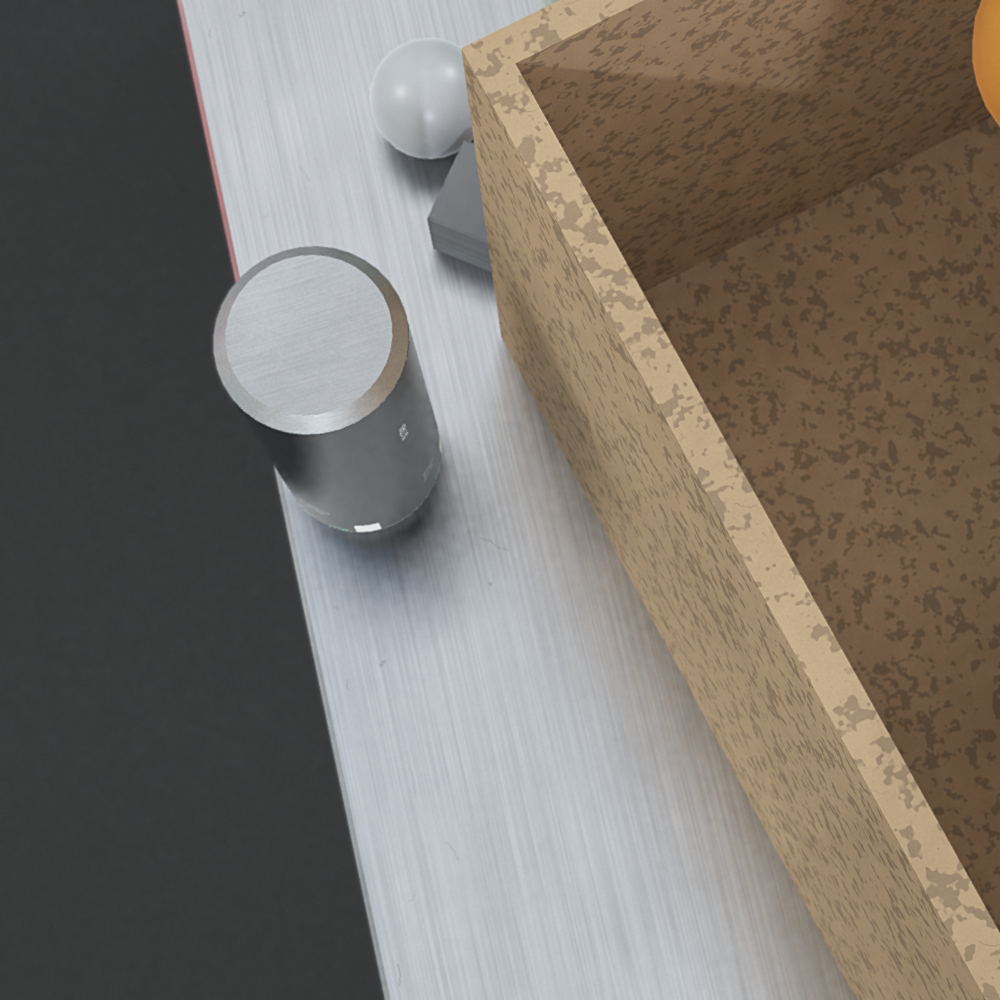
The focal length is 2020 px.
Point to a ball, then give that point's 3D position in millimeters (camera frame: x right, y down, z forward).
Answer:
(422, 98), at (-25, -131, 659)

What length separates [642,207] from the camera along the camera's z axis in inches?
23.56

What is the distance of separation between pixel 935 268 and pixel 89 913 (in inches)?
35.02

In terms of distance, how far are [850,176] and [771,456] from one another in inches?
3.82

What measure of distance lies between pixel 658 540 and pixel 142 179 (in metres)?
1.017

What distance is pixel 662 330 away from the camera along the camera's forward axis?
448mm

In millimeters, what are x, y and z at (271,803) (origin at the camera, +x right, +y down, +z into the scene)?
(-156, 207, 1383)

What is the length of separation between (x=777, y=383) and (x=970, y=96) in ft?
0.364

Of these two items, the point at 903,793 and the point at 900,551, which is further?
the point at 900,551

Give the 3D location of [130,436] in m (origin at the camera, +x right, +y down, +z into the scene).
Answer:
(-0.264, -0.045, 1.445)

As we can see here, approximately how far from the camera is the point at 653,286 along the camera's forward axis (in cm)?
67.8

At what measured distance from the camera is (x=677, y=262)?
2.184ft

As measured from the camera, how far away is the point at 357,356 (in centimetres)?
54.0

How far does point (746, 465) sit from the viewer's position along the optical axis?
2.175ft

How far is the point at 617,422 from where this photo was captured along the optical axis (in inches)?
20.33

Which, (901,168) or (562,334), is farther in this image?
(901,168)

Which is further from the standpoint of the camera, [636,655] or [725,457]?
[636,655]

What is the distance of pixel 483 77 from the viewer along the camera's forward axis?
463 mm
